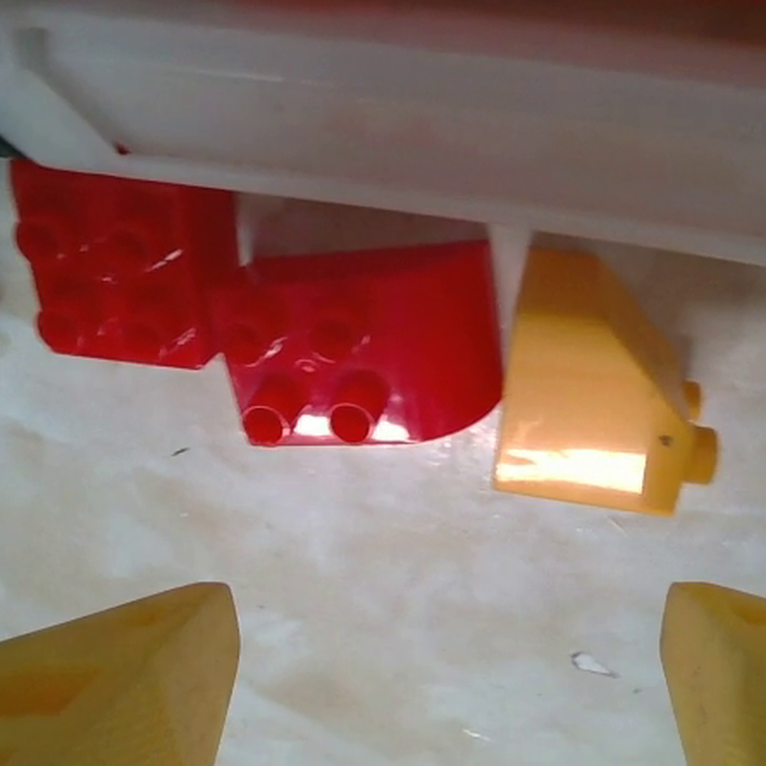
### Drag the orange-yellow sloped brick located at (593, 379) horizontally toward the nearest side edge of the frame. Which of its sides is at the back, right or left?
left

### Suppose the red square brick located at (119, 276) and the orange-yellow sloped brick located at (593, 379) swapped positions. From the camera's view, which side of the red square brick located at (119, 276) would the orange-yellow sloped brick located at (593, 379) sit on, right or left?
left

